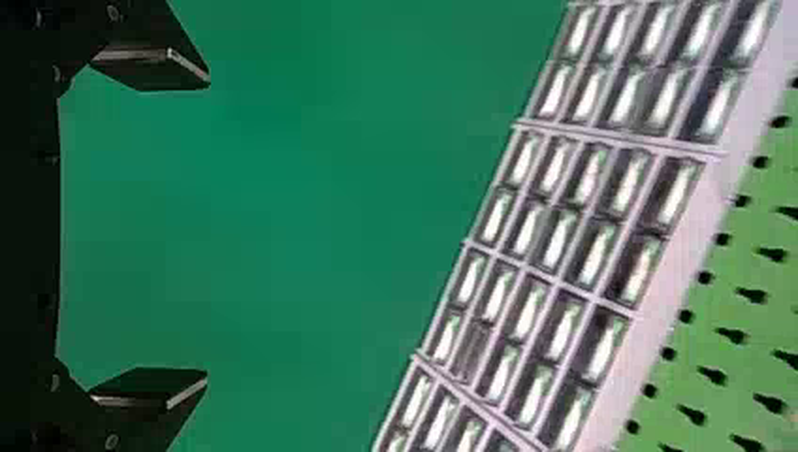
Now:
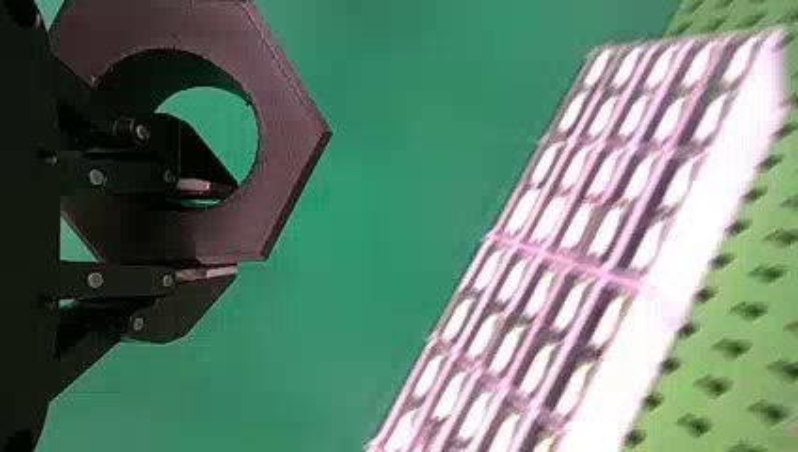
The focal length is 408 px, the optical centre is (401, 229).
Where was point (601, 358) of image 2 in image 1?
[666, 239]
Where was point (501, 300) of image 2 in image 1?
[542, 194]
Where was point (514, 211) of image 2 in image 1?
[546, 96]
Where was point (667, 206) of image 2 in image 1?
[738, 63]
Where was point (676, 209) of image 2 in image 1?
[750, 65]
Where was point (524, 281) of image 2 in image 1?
[567, 170]
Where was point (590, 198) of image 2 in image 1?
[638, 68]
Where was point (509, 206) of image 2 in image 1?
[539, 91]
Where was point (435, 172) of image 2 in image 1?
[462, 53]
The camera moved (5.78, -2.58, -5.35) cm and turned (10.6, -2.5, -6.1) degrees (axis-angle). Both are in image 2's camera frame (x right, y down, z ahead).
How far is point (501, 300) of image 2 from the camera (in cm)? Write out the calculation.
In image 1: (542, 194)
Lens distortion: small
With the camera's turn undone = (542, 194) rotated by (-10.6, 2.5, 6.1) degrees = (562, 286)
Parallax in x = 562 - 501 = 61 px
Pixels from centre = 562 - 401 = 161 px
Depth = (focal length · move right - pixels from centre · move ahead) / parallax = (408 · 5.78 - 161 · (-5.35)) / 61 = (2358.24 - (-861.35)) / 61 = 3219.59 / 61 = 52.8 cm
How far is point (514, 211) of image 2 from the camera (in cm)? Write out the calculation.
In image 1: (546, 96)
Lens distortion: small
With the camera's turn undone = (546, 96) rotated by (-10.6, 2.5, 6.1) degrees = (570, 190)
Parallax in x = 570 - 514 = 56 px
Pixels from centre = 570 - 401 = 169 px
Depth = (focal length · move right - pixels from centre · move ahead) / parallax = (408 · 5.78 - 169 · (-5.35)) / 56 = (2358.24 - (-904.15)) / 56 = 3262.39 / 56 = 58.3 cm
